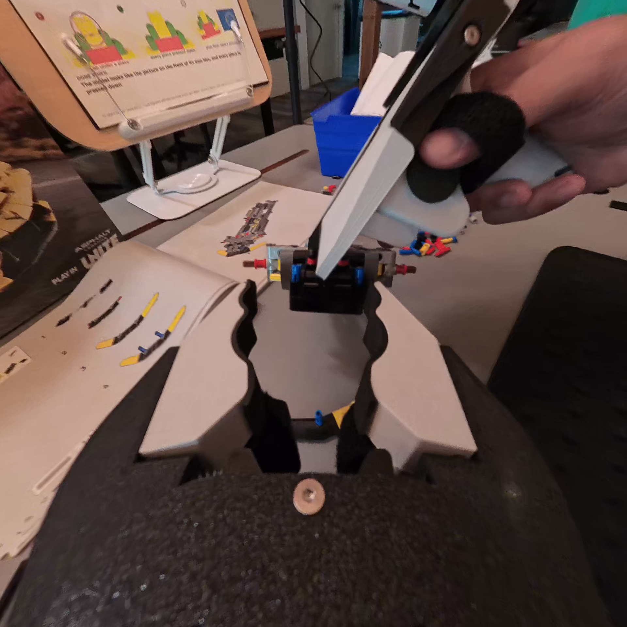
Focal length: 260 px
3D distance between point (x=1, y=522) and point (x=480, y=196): 37.3 cm.
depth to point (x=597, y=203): 38.5 cm.
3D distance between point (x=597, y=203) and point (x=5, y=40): 74.9 cm.
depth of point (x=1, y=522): 17.8 cm.
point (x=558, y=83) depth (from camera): 10.4 cm.
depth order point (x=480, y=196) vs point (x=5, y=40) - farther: Point (x=5, y=40).
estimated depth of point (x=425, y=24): 16.4 cm.
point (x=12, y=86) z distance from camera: 24.7 cm.
